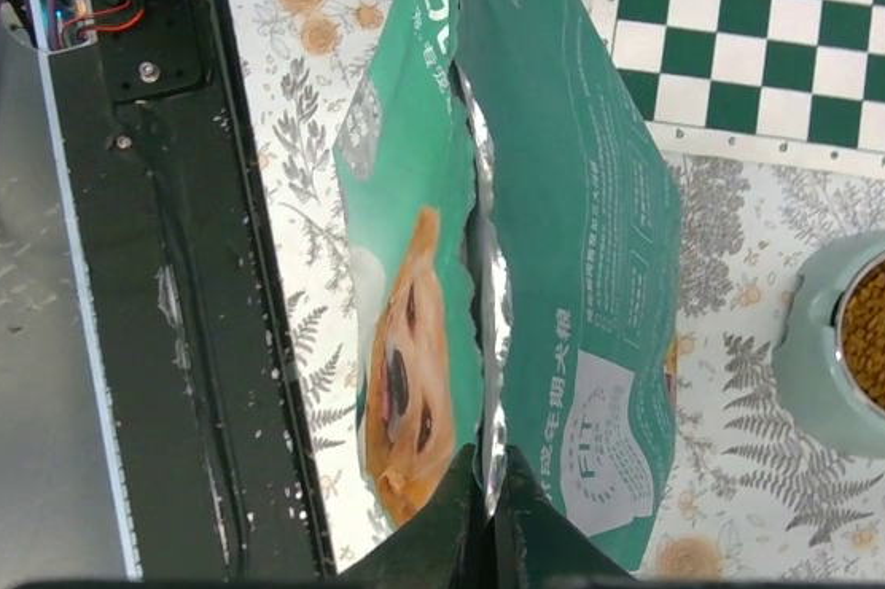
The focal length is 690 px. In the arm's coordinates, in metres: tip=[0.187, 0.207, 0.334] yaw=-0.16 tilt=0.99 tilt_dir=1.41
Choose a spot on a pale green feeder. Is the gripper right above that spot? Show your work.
Pale green feeder: at (809, 382)
Spot straight below the gripper: (504, 453)
Gap right in the picture ~ 0.201 m
Gap up in the picture ~ 0.044 m
Picture right, in the arm's axes = (cos(yaw), sin(yaw)) = (cos(-0.16), sin(-0.16)) = (0.987, -0.159)
Picture up, in the arm's axes = (-sin(yaw), cos(yaw)) = (0.159, 0.987)
Move = gap right * picture right + gap up * picture up = 0.201 * (0.987, -0.159) + 0.044 * (0.159, 0.987) = (0.205, 0.011) m
Target = tip + move = (0.187, 0.207) + (0.205, 0.011) = (0.392, 0.218) m
Distance to move = sqrt(0.205**2 + 0.011**2) = 0.205 m
Lined up (within 0.02 m)? 0.205 >= 0.02, so no
